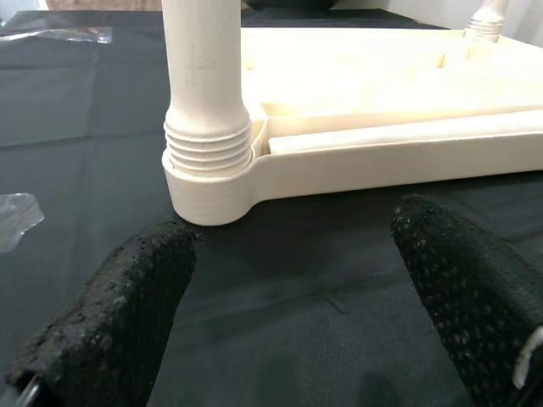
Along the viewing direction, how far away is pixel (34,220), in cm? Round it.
21
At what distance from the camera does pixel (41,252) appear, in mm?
187
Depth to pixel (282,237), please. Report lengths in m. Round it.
0.20
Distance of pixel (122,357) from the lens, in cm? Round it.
6
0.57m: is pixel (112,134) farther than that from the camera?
no
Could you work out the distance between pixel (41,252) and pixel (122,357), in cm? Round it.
16
